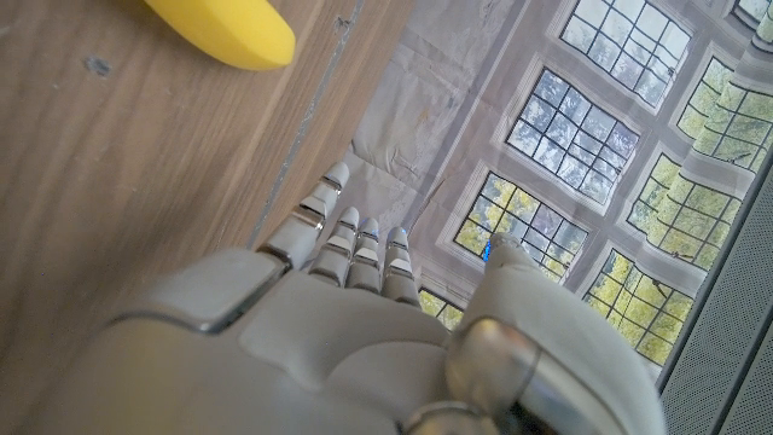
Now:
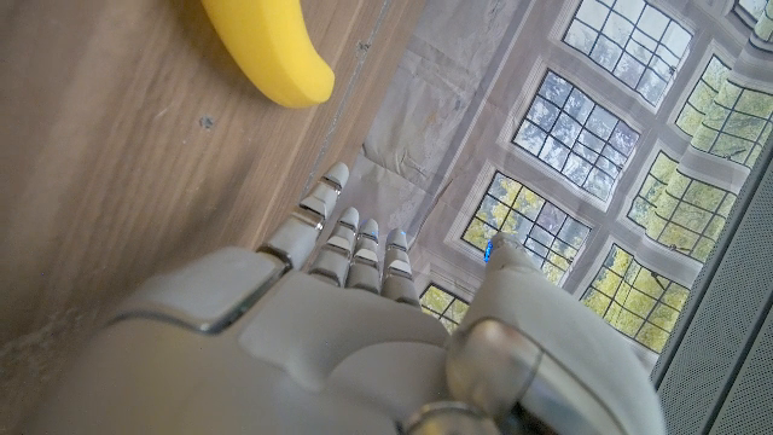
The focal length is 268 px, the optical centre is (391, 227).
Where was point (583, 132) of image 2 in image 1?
[580, 133]
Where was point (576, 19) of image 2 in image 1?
[575, 16]
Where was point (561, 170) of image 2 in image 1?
[556, 172]
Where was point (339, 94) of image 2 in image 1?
[317, 75]
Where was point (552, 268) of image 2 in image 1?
[547, 274]
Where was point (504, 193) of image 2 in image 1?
[497, 195]
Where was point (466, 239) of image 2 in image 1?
[459, 242]
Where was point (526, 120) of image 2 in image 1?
[520, 119]
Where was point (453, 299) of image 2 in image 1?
[445, 304]
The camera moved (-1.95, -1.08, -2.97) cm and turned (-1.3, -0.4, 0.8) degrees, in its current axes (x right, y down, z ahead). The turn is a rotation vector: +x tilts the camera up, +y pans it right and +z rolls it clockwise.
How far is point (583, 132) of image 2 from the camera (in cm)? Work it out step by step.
Same point in image 1: (580, 133)
Lens distortion: small, but non-square pixels can throw off triangulation
Depth by eye ≈ 60.3 cm
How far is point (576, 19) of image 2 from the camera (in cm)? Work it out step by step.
Same point in image 1: (575, 16)
Lens distortion: small, but non-square pixels can throw off triangulation
Depth by eye ≈ 57.8 cm
